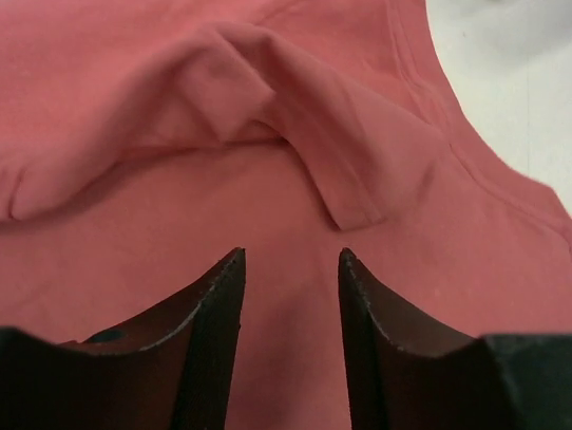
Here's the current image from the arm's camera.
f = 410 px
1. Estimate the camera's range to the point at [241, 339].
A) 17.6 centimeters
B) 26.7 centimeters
A
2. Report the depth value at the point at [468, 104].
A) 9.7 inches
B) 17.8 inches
A
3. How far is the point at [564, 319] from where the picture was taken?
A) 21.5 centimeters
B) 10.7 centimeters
A
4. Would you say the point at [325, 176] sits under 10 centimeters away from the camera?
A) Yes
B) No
B
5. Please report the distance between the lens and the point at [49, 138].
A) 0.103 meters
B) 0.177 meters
B
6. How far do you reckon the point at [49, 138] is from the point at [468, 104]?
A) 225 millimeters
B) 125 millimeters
A
